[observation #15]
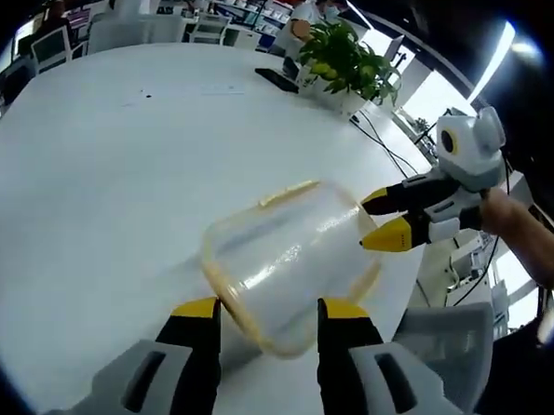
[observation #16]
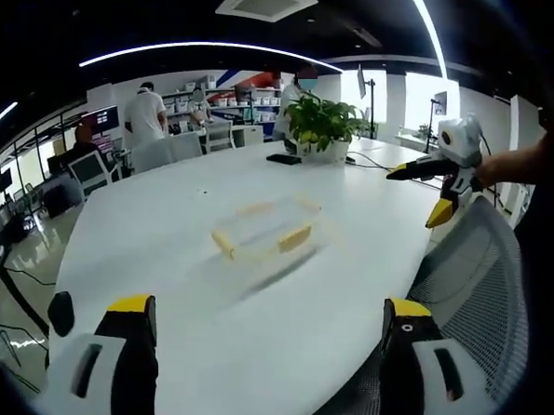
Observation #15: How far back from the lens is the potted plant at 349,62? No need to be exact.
approximately 47 centimeters
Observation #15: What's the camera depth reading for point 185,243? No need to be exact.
approximately 18 centimeters
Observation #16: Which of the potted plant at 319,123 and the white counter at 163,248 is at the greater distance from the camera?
the potted plant
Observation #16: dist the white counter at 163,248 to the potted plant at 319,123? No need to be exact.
approximately 76 centimeters
